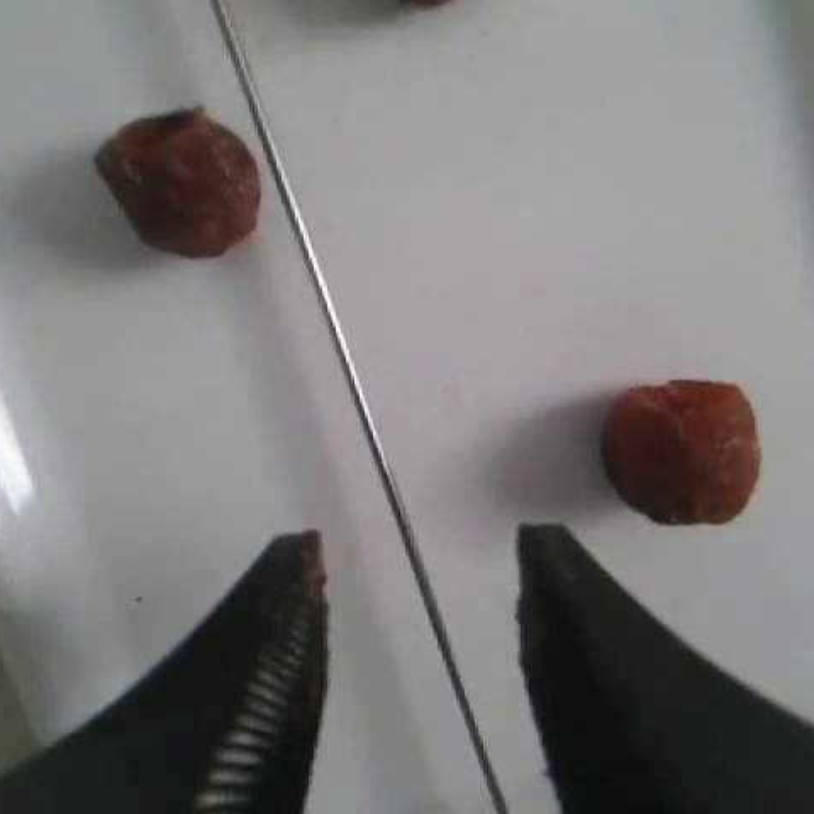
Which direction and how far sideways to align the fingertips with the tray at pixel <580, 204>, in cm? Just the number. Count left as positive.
-3

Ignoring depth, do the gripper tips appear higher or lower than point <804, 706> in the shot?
higher

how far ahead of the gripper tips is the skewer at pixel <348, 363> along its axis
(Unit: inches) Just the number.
2

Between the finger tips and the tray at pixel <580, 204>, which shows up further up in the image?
the tray at pixel <580, 204>

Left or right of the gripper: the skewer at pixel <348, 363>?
left

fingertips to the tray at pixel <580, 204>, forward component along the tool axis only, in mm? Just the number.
62

